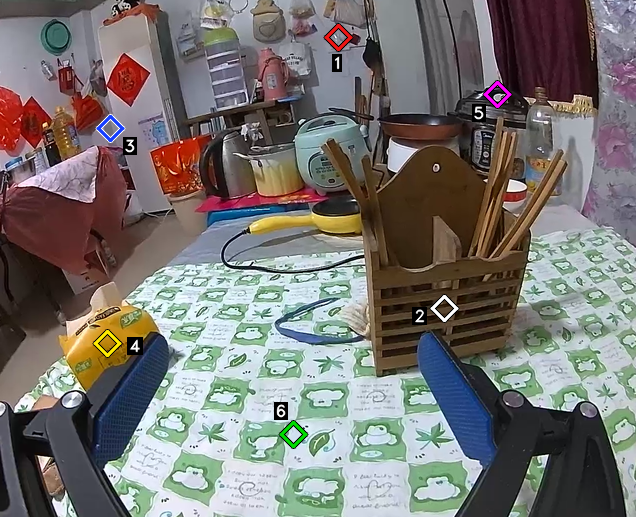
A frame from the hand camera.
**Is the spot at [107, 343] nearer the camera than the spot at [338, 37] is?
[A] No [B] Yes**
B

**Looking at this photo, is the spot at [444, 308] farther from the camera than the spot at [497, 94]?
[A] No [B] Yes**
A

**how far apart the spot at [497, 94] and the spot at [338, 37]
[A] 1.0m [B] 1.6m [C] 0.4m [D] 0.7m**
B

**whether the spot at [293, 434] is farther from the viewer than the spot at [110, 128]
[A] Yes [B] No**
B

